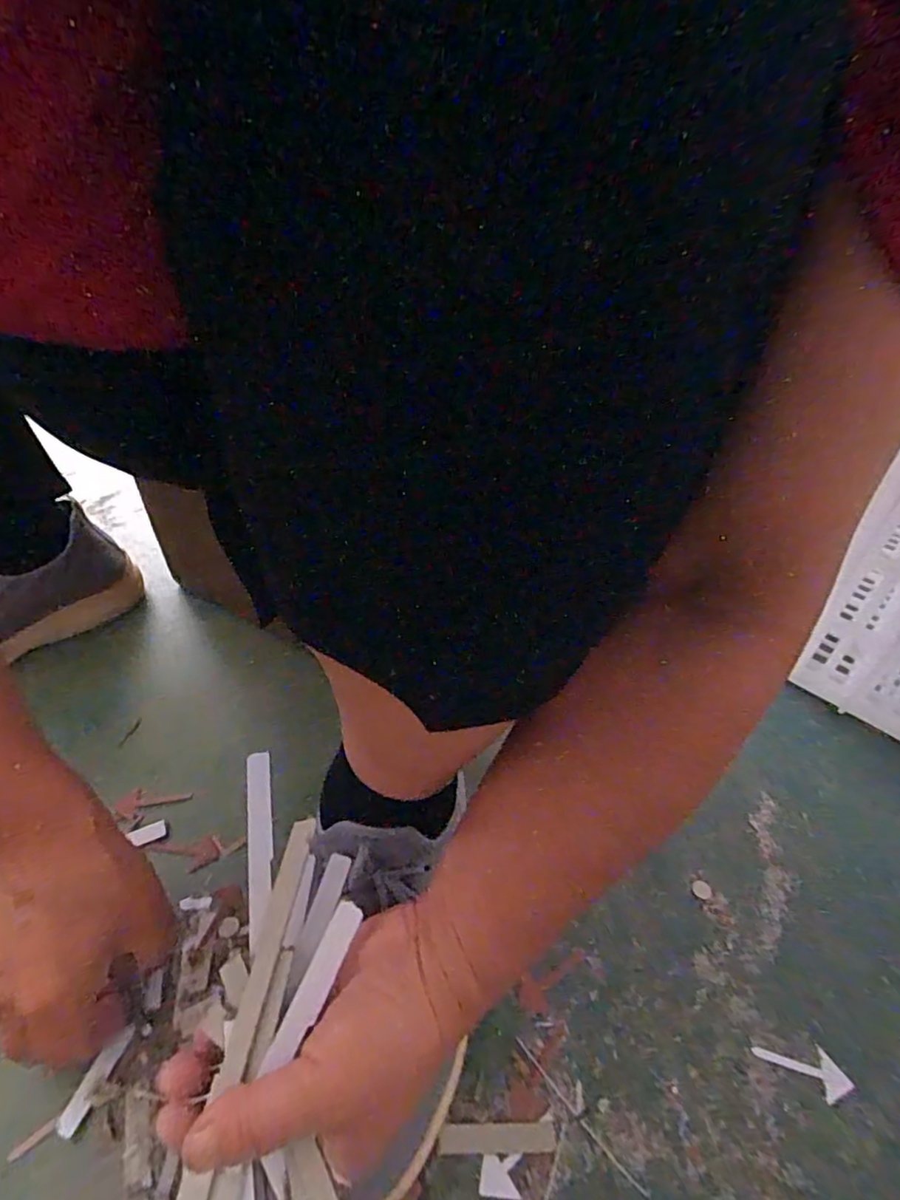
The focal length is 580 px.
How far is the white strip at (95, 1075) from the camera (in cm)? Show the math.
Edge pixels: (131, 1025), (59, 1137)
Physical size ≈ 6.6 cm
Size in pixels = sqrt((131 - 59)^2 + (1137 - 1025)^2) = 133 px
Distance from the camera = focal length * physical size / size in pixels = 580 * 6.6 / 133 = 28.8 cm
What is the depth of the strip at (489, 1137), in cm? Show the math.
Edge pixels: (438, 1141), (556, 1136)
Physical size ≈ 5.6 cm
Size in pixels = sqrt((556 - 438)^2 + (1141 - 1136)^2) = 118 px
Distance from the camera = focal length * physical size / size in pixels = 580 * 5.6 / 118 = 27.5 cm
